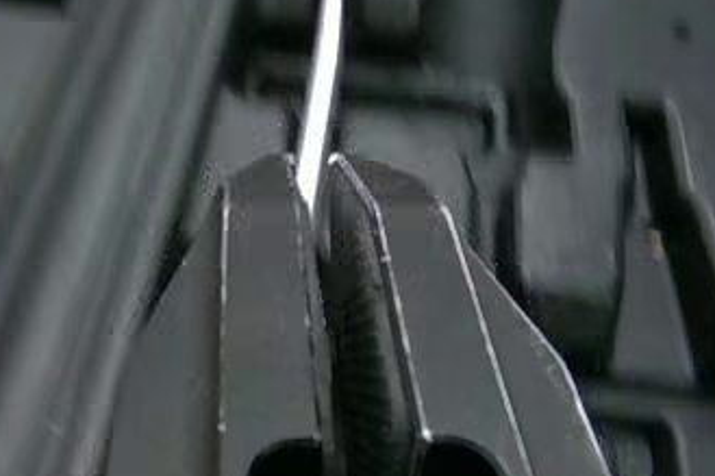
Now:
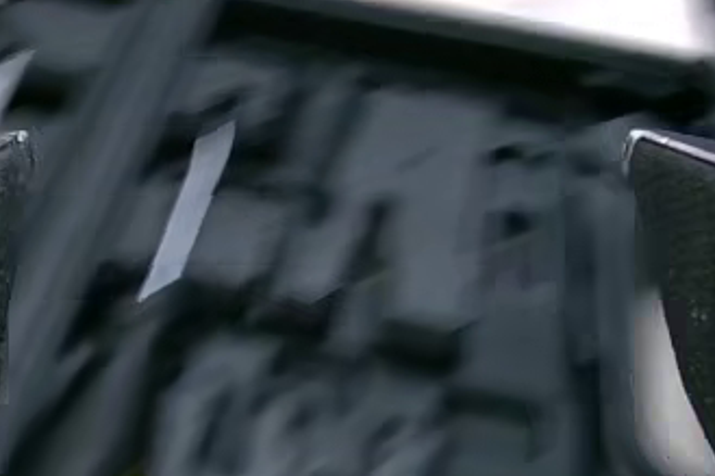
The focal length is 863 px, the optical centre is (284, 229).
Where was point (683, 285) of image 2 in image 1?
on the gripper
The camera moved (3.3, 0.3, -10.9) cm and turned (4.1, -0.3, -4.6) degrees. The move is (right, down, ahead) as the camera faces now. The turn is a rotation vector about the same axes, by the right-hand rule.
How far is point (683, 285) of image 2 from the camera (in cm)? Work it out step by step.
Same point in image 1: it moves with the camera, so can't triangulate
Depth by eye: about 8.8 cm
